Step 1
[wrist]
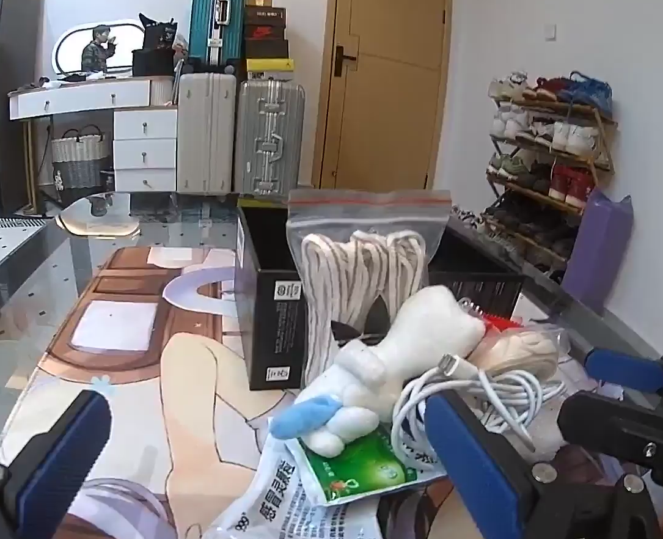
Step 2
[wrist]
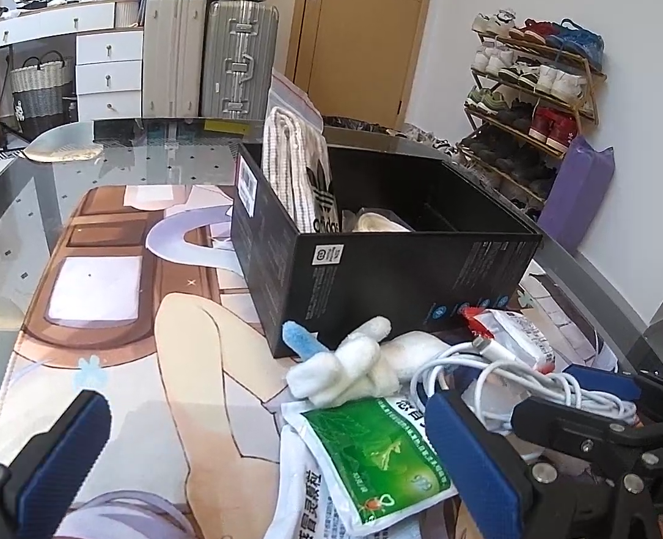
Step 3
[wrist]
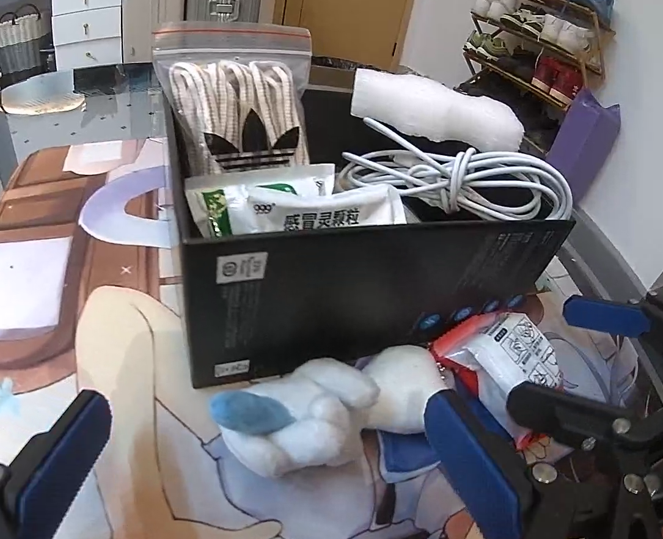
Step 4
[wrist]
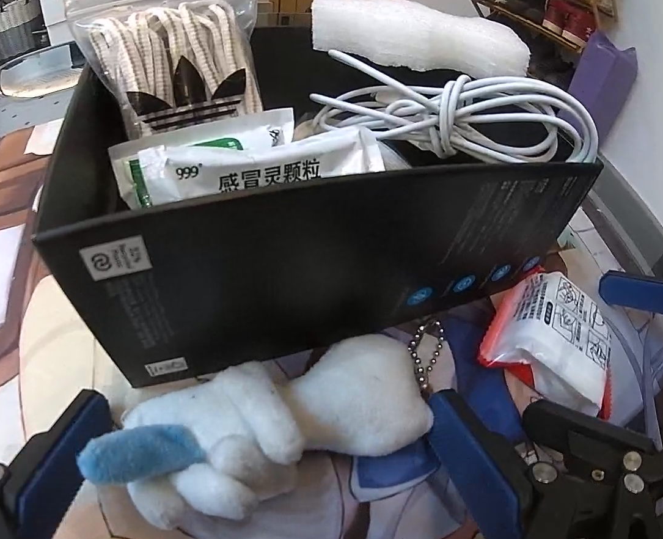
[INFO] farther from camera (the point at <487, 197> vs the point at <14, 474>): The point at <487, 197>
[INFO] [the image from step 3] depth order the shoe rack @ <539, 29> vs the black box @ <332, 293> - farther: The shoe rack
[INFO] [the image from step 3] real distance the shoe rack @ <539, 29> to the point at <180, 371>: 1.7 m
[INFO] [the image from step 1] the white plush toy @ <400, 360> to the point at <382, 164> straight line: 2.6 m
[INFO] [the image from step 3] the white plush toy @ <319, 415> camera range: 0.1 m
